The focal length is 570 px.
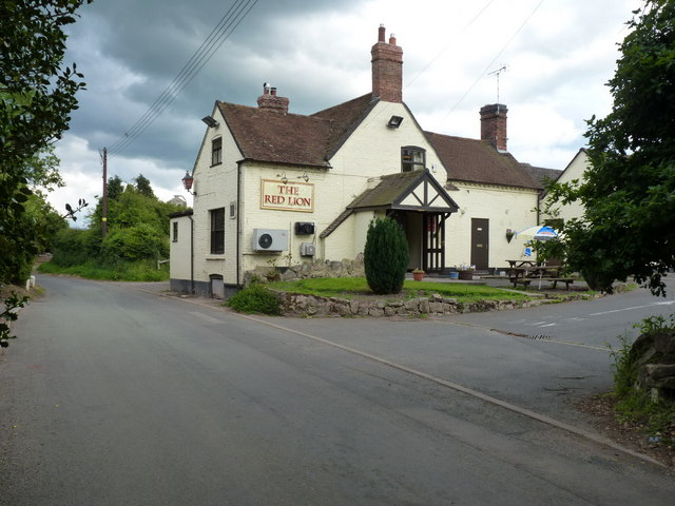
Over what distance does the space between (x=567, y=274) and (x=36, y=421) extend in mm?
6110

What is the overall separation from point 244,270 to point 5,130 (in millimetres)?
17030

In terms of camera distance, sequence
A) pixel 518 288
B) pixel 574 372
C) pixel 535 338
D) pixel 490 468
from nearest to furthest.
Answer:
1. pixel 490 468
2. pixel 574 372
3. pixel 535 338
4. pixel 518 288

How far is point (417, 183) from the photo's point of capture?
21453mm

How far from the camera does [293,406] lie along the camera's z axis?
6.57 m

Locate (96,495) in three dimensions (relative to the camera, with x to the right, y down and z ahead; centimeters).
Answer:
(-175, 176, 414)

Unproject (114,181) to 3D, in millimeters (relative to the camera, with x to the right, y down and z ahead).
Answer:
(-24970, -7969, 64000)

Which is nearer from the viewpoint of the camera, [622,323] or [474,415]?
[474,415]

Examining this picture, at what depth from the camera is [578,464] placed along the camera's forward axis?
16.1 ft

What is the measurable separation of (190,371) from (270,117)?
16.9 metres

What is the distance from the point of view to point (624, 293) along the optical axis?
1969cm

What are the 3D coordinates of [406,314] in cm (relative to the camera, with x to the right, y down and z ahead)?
(188, 168, 1556)

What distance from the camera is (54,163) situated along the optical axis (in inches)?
1261

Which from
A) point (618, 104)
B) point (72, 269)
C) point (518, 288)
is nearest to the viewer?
point (618, 104)

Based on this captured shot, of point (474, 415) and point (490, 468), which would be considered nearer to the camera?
point (490, 468)

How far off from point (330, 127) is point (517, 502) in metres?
22.0

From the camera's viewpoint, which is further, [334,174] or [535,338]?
[334,174]

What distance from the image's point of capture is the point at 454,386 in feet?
25.2

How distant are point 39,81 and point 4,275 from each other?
138 cm

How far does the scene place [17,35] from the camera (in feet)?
12.5

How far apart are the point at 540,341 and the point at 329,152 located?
13.4 meters

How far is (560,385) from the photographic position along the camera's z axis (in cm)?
773

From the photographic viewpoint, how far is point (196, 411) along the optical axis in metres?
6.31
